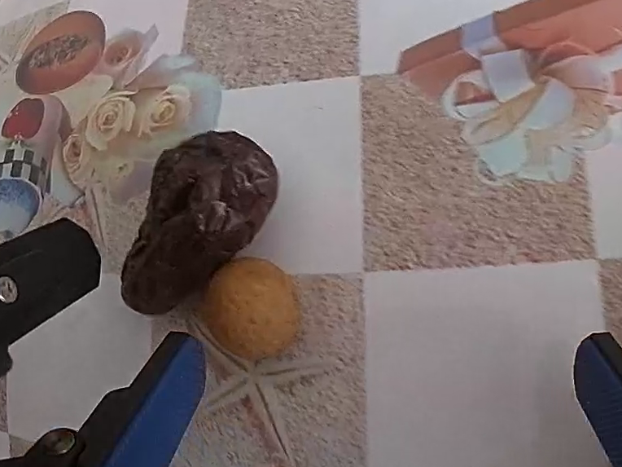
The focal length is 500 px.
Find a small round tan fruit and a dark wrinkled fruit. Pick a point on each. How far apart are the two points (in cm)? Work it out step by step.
Small round tan fruit: at (250, 301), depth: about 11.4 cm
Dark wrinkled fruit: at (214, 191), depth: about 11.4 cm
Offset in the image plane: about 2.8 cm
Depth offset = 11.4 - 11.4 = 0.0 cm
Total distance = sqrt(offset in the image plane^2 + depth offset^2) = sqrt(2.8^2 + 0.0^2) = 2.8 cm
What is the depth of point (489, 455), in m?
0.118
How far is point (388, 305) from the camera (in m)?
0.134
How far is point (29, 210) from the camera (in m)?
0.155
